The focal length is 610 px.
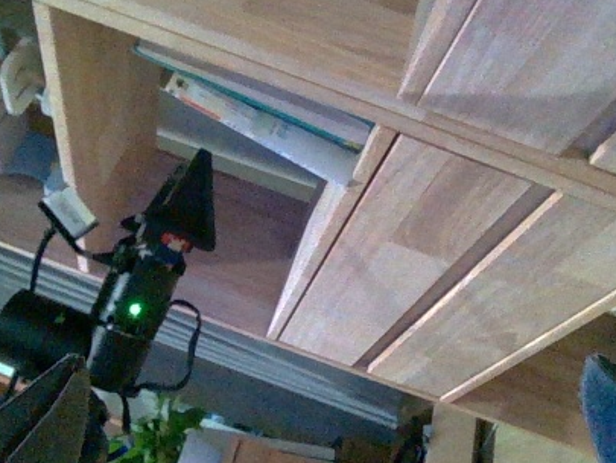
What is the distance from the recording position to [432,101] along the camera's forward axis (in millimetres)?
511

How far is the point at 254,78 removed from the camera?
0.54m

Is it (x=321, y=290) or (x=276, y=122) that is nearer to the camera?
(x=276, y=122)

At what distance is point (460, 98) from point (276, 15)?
17.7 centimetres

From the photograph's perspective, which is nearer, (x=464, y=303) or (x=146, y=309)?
(x=146, y=309)

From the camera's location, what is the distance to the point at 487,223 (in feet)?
2.05

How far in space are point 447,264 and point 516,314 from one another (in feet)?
0.41

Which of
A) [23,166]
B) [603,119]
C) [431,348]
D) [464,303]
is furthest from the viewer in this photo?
[23,166]

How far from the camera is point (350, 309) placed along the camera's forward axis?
85.4 cm

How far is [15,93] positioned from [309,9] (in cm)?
42.5

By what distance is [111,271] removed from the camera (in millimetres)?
493

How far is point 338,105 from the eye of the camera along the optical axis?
541 millimetres

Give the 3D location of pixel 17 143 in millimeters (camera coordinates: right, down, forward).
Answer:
(-495, -149, 1009)

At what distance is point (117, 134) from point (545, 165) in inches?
23.34

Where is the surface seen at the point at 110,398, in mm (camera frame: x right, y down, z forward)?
(-155, 130, 464)

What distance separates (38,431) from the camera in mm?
79

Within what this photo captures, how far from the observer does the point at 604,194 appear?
1.778 feet

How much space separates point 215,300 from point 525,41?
27.89 inches

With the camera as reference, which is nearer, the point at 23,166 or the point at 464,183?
the point at 464,183

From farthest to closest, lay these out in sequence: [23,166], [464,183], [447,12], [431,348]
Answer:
[23,166] > [431,348] > [464,183] > [447,12]

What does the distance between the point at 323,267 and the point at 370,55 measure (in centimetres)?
31.2

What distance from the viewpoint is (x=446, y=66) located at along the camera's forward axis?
478 millimetres

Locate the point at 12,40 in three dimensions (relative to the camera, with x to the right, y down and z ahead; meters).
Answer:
(-0.363, -0.235, 0.727)
